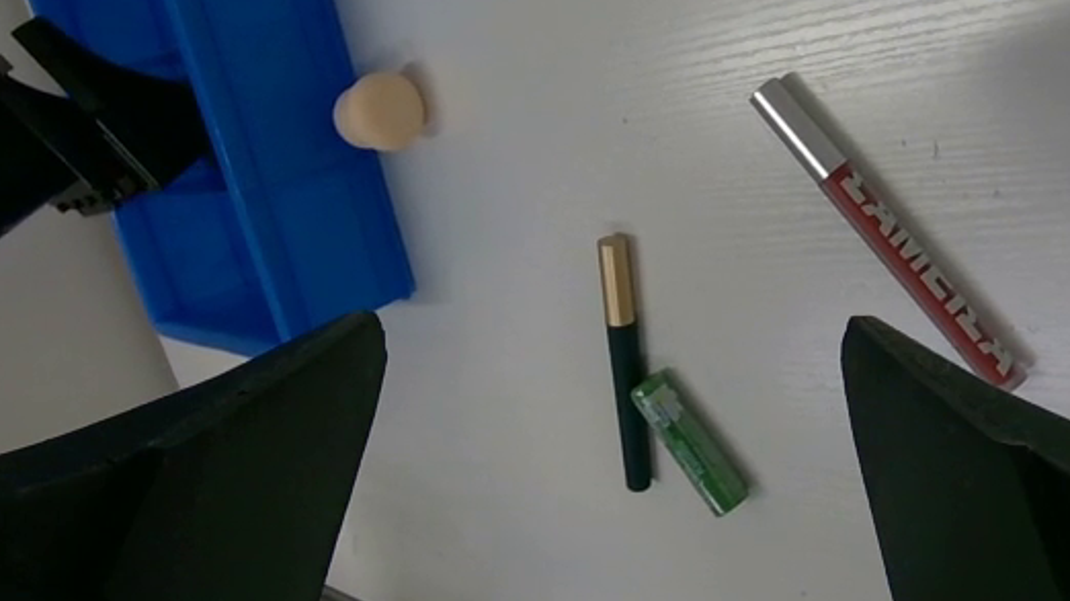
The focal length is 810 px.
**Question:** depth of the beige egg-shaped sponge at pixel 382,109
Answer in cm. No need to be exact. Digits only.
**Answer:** 41

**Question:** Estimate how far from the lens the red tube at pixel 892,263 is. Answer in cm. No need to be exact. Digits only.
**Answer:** 27

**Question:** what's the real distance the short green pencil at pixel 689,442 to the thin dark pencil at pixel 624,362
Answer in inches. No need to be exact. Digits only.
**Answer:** 2

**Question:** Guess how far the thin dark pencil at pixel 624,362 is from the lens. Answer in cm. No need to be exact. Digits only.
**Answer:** 37

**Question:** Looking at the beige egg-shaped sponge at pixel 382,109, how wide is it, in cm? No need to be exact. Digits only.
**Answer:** 4

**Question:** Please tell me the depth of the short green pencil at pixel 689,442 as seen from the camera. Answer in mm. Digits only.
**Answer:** 358

